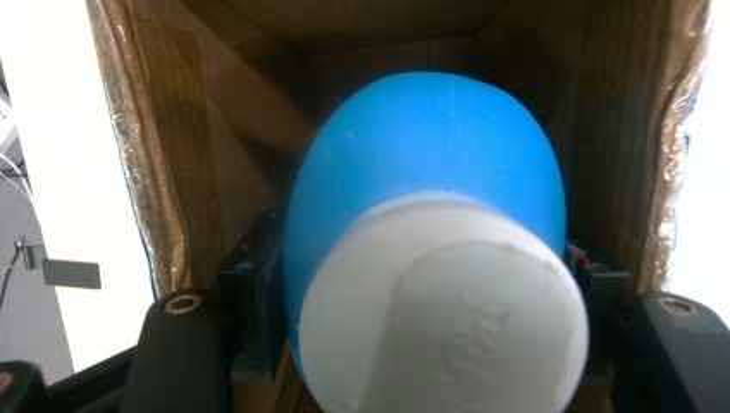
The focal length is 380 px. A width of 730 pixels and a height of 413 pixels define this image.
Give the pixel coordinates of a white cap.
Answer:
(448, 310)

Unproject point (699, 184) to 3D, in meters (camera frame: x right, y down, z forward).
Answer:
(0.197, -0.013, 0.219)

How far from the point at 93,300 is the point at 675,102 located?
1.247 feet

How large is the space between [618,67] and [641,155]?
19mm

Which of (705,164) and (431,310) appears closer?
(431,310)

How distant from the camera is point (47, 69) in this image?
0.856 feet

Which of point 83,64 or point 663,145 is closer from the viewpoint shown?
point 663,145

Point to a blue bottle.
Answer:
(431, 172)

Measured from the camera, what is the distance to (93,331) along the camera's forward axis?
312 mm

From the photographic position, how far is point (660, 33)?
64 mm

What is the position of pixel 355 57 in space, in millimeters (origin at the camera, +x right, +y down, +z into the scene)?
(-6, -88, 218)

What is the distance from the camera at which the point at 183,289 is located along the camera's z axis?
6.9 centimetres

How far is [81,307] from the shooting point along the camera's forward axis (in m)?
0.308

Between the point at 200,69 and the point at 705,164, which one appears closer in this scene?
the point at 200,69

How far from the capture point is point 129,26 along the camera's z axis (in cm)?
7.1

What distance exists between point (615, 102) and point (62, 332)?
41.9 centimetres

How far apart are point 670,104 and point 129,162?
10.0cm

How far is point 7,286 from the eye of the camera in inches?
12.52

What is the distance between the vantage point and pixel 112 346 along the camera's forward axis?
1.031ft
